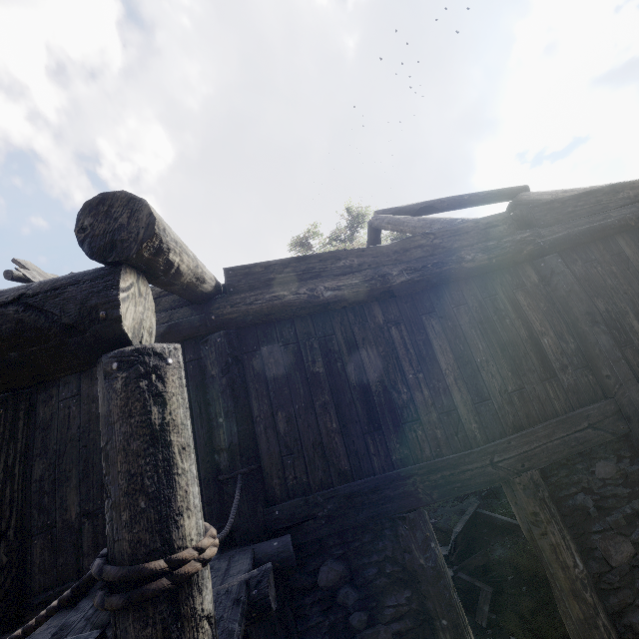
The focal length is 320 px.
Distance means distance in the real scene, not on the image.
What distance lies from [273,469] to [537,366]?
3.55 metres

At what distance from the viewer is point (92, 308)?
1.61 metres

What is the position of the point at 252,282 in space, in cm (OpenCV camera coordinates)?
(-88, -49, 415)

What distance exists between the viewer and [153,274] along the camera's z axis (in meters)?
2.15

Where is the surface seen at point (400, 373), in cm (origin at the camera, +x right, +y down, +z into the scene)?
(102, 68, 400)

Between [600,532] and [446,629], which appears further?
[600,532]

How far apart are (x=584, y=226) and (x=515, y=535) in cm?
578

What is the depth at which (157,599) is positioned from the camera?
1319mm

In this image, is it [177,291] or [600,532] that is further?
[600,532]

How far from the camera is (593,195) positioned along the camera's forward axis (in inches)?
198

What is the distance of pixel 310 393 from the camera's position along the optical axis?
12.5ft

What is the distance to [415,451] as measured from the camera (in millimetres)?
3705

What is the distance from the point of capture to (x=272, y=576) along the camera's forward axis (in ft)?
8.87

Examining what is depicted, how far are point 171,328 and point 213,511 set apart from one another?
2.06 m

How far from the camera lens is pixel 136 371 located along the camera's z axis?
1.57m

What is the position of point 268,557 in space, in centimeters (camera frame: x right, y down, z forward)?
(-48, 224, 301)

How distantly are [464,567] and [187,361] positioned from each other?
5238 millimetres

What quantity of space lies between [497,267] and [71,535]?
597cm

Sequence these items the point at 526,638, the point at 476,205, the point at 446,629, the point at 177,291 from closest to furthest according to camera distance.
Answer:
the point at 177,291 < the point at 446,629 < the point at 526,638 < the point at 476,205

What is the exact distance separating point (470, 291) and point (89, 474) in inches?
200

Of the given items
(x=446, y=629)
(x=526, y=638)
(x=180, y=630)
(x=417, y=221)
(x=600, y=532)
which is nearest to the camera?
(x=180, y=630)

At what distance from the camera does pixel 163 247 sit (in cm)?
197

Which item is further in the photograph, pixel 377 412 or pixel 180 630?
pixel 377 412
